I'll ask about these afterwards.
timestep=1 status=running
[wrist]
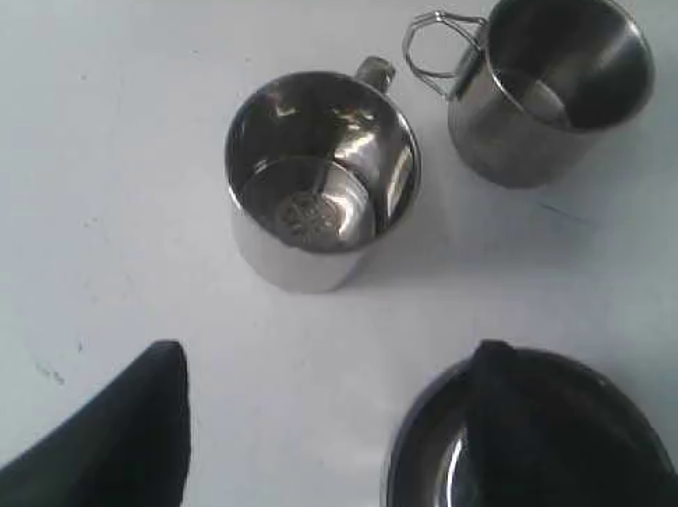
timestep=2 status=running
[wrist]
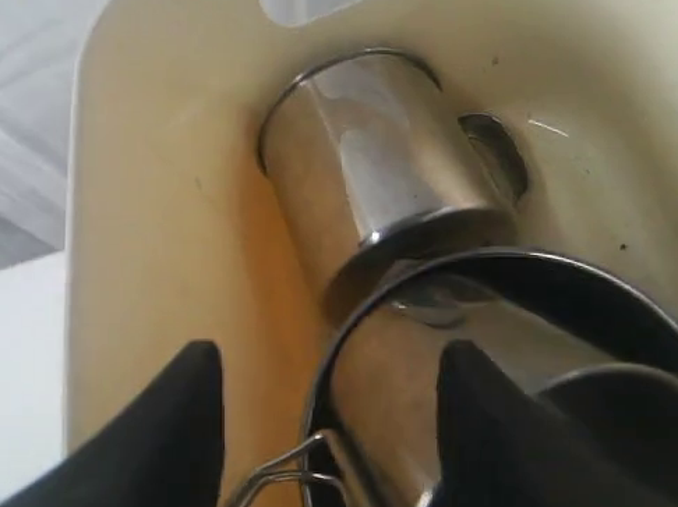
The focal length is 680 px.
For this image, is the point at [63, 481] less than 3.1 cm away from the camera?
no
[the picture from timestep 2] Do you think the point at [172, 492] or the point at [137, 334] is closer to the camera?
Pretty sure it's the point at [172, 492].
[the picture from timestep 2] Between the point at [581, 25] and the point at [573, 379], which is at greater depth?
I'd go with the point at [581, 25].
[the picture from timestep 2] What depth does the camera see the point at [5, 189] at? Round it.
41 cm, roughly.
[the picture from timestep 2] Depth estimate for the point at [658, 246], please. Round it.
The depth is 27 cm.
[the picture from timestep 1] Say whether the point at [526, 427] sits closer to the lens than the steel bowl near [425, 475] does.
yes
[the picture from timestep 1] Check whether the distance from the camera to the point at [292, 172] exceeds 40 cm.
no
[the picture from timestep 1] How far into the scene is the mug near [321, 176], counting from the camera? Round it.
It's about 35 cm away.
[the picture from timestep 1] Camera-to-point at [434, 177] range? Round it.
Approximately 38 cm.
